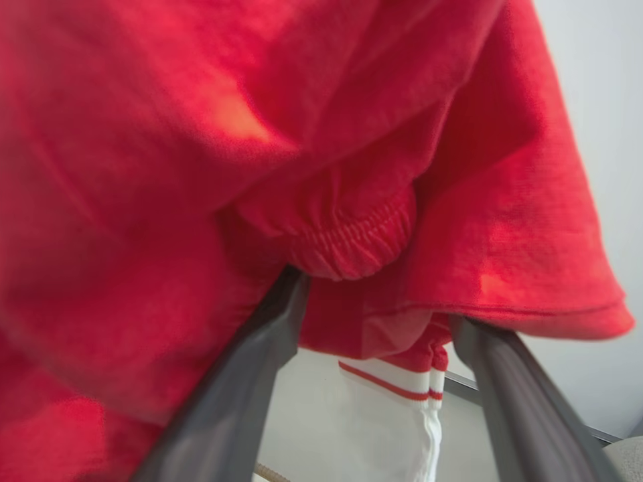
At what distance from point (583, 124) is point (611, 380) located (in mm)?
444

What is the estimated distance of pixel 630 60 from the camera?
36.0 centimetres

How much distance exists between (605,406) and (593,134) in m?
0.488

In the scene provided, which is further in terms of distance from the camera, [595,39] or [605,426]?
[605,426]

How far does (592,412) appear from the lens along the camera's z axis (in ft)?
1.772

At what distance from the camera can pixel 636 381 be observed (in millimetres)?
483

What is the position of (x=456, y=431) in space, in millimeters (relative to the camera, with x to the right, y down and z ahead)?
(276, 392, 638)

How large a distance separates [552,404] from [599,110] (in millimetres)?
525

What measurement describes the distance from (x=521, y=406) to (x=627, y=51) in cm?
53.6

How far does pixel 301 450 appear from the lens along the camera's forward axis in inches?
23.85

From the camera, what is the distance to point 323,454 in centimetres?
59.0

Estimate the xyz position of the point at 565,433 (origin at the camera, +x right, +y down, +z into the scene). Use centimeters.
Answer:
(4.3, 3.4, 5.2)

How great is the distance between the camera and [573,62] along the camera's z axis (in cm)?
39.2

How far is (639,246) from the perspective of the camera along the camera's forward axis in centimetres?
42.6

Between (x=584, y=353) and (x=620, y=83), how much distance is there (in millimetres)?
437

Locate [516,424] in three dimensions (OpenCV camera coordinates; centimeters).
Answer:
(3.6, 3.5, 5.7)

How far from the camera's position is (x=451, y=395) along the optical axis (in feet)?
2.331

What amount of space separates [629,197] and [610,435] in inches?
17.77

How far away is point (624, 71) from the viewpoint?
0.367m
